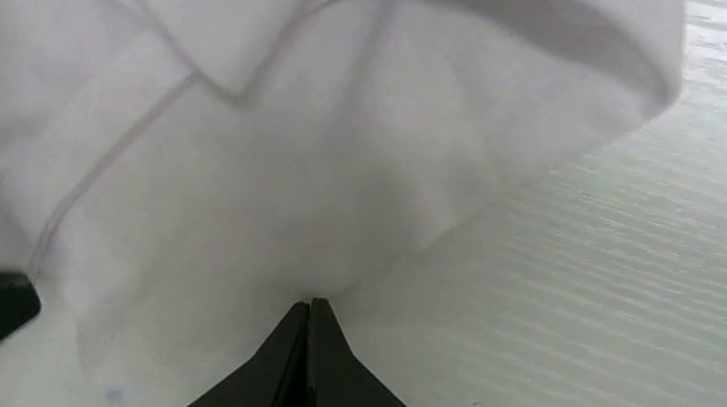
With the gripper as reference, the white garment at pixel (410, 116) sits to the right.
Moving straight along its axis, the tool tip reaches the level of the white garment at pixel (410, 116) after 2.9 centimetres.
